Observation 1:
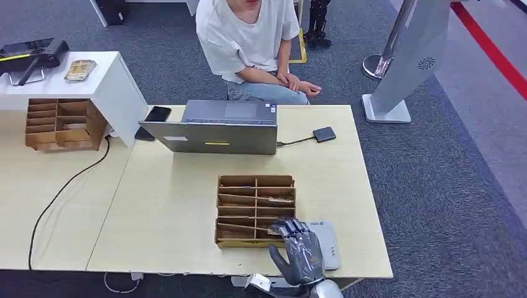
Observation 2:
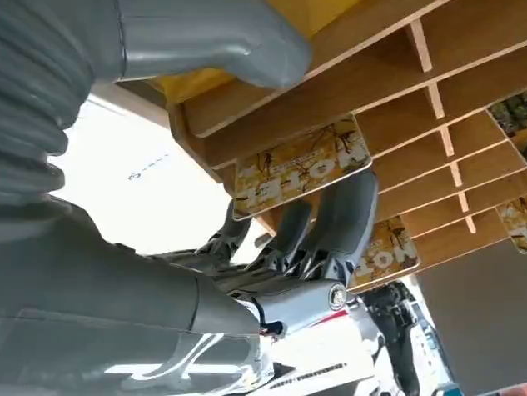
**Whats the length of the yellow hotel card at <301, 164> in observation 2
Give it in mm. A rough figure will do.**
57 millimeters.

